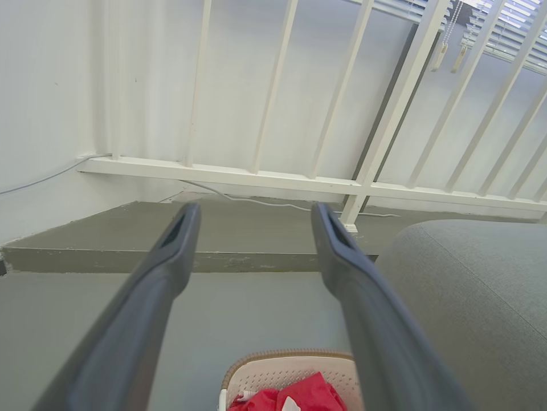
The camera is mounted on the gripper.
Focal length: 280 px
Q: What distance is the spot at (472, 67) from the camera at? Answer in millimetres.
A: 836
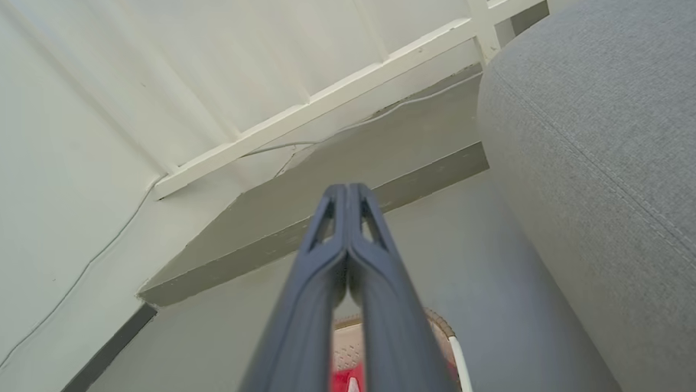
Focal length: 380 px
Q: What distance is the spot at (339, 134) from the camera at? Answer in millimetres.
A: 1035
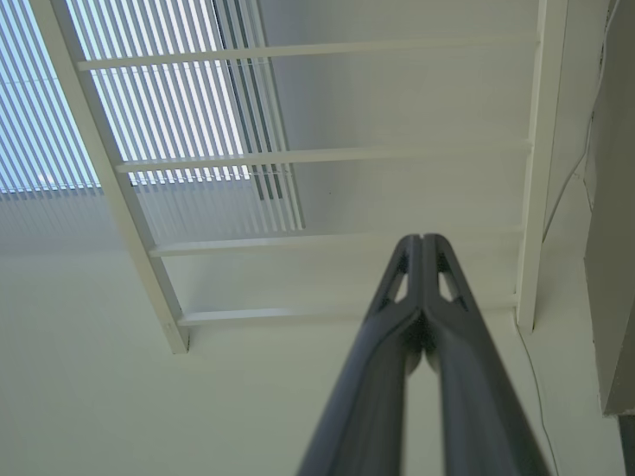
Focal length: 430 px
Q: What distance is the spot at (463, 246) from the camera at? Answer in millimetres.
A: 1014
